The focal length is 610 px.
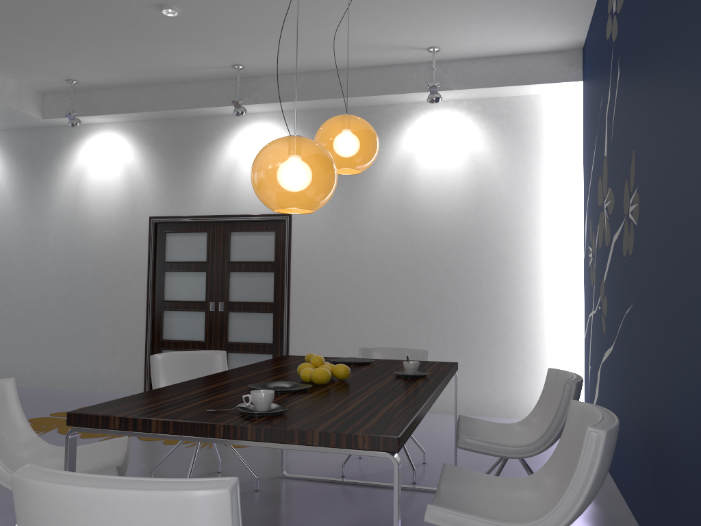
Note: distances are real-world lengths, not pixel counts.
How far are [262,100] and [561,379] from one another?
4.53 metres

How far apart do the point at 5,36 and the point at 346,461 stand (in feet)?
16.0

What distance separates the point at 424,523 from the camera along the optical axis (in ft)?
10.4

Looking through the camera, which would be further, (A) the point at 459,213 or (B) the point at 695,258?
(A) the point at 459,213

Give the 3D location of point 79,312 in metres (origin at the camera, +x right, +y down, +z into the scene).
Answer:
(-3.24, 0.59, 7.25)

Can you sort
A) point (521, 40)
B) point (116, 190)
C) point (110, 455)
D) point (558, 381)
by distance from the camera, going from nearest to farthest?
point (110, 455), point (558, 381), point (521, 40), point (116, 190)

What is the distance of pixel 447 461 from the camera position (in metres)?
4.35

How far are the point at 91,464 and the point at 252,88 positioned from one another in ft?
15.8

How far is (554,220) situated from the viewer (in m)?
5.93

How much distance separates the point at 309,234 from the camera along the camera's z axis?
657 cm

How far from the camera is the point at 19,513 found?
1.31 m

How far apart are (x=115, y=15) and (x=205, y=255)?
271 cm

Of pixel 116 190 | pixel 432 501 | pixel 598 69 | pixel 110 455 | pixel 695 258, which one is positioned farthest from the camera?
pixel 116 190

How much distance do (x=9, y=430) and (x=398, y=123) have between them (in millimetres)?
4808

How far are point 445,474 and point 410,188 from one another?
4287mm

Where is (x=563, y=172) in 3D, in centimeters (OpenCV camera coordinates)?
(208, -89, 594)

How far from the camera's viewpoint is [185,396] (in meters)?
2.37

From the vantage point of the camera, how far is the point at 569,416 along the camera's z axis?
229cm

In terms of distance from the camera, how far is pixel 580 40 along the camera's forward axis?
546cm

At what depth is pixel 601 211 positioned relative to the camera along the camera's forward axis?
450 centimetres

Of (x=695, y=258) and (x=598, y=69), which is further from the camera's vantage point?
(x=598, y=69)

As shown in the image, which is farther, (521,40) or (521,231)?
(521,231)

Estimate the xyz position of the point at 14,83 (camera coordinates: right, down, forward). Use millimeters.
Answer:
(-3750, -1995, 6765)
